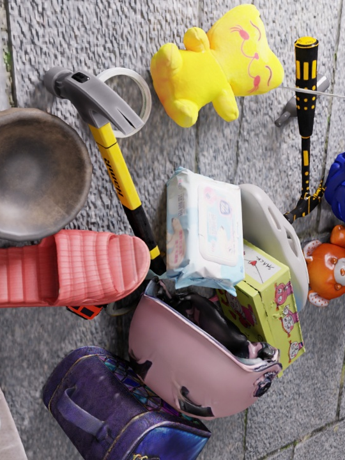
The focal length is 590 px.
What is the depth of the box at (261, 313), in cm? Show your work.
Edges: (217, 290), (295, 360)
True size across the view ≈ 17.5 cm
Size in pixels = √((295 − 217)² + (360 − 290)²) = 105 px
Distance = focal length × true size ÷ size in pixels = 590 × 17.5 ÷ 105 = 98.3 cm
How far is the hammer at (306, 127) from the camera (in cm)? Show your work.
Edges: (314, 38), (302, 216)
True size across the view ≈ 29.0 cm
Size in pixels = √((314 − 302)² + (216 − 38)²) = 178 px
Distance = focal length × true size ÷ size in pixels = 590 × 29.0 ÷ 178 = 96.1 cm
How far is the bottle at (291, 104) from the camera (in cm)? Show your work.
Edges: (274, 124), (328, 76)
True size across the view ≈ 11.6 cm
Size in pixels = √((328 − 274)² + (124 − 76)²) = 72 px
Distance = focal length × true size ÷ size in pixels = 590 × 11.6 ÷ 72 = 95.1 cm
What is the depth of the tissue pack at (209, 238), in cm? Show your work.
Edges: (182, 167), (182, 288)
True size across the view ≈ 17.8 cm
Size in pixels = 288 − 167 = 121 px
Distance = focal length × true size ÷ size in pixels = 590 × 17.8 ÷ 121 = 86.8 cm
